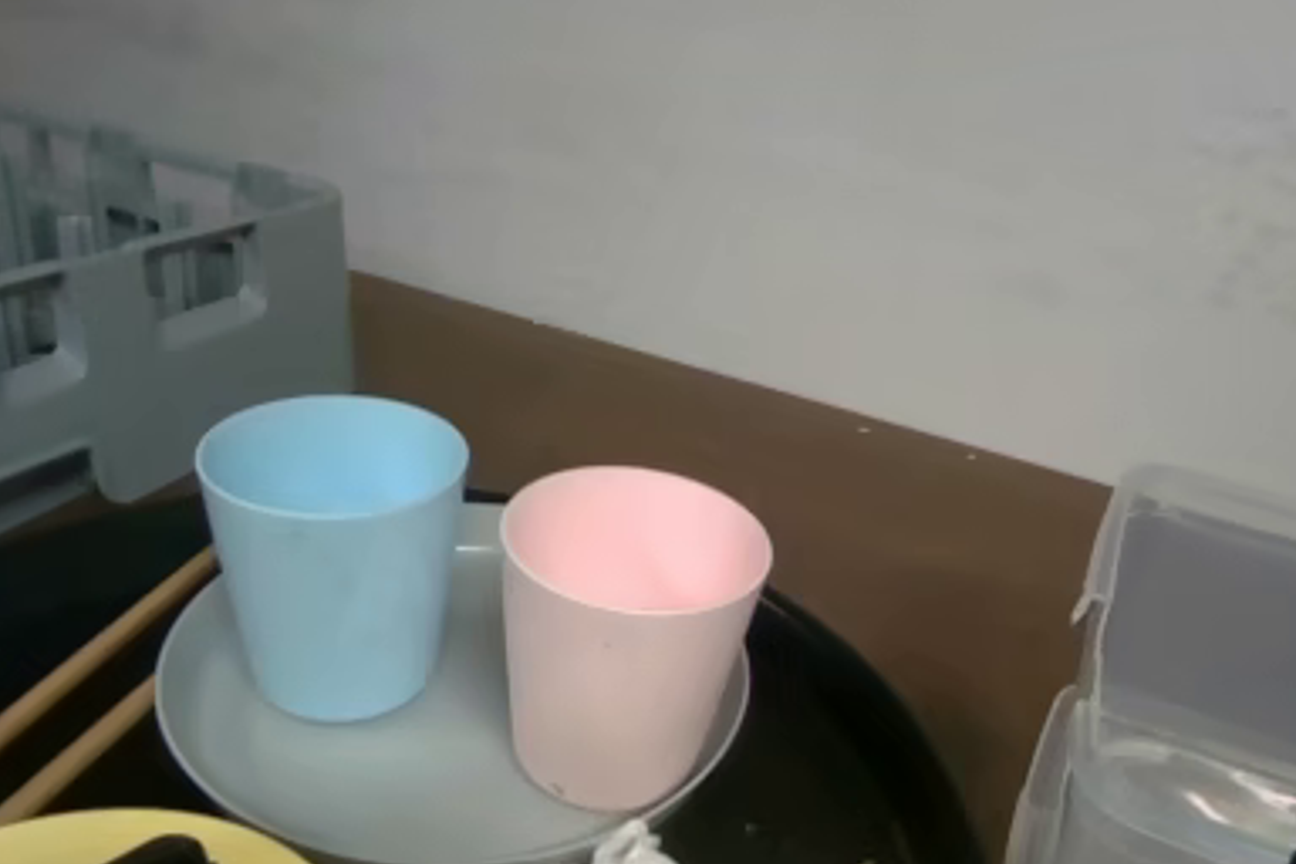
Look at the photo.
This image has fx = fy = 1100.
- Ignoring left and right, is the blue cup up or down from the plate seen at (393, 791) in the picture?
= up
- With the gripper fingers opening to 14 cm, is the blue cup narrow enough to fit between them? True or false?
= True.
